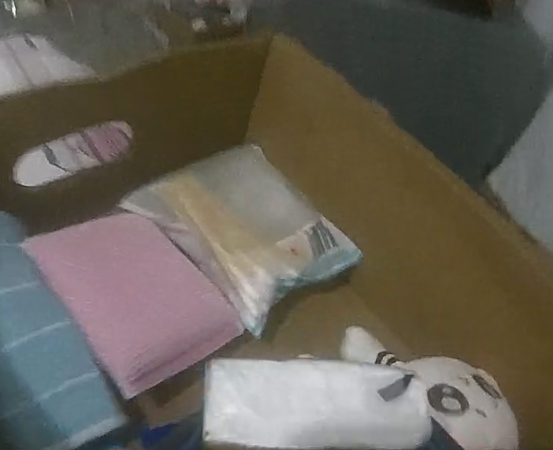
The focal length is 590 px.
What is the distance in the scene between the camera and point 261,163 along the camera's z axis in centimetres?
39.5

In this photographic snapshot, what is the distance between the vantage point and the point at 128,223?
0.343m

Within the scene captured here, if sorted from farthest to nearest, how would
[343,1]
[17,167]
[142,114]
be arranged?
1. [343,1]
2. [142,114]
3. [17,167]

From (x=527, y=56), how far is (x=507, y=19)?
0.086 meters

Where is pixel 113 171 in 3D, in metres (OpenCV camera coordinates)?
(-0.105, -0.036, 0.370)

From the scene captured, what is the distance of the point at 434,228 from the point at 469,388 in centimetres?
11.1

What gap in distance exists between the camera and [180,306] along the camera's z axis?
0.315 metres

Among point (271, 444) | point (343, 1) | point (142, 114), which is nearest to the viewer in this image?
point (271, 444)

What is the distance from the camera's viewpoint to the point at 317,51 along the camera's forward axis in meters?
1.055

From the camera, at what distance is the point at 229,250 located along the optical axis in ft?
1.137

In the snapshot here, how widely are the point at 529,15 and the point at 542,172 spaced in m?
0.359

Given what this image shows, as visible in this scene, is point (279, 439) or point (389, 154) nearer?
point (279, 439)

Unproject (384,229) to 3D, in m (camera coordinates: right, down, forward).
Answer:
(0.068, 0.003, 0.372)

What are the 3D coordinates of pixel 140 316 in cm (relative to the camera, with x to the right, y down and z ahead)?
(-7.2, 4.7, 30.2)

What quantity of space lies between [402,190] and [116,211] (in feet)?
0.571

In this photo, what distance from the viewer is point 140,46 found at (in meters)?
1.466

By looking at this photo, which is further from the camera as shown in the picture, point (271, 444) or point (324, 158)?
point (324, 158)

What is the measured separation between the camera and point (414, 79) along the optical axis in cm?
111.6

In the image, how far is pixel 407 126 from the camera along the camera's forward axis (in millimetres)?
1203

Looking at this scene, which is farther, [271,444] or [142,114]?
[142,114]

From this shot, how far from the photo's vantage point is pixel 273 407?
11.4cm

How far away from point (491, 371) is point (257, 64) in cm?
25.3

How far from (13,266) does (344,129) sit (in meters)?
0.215
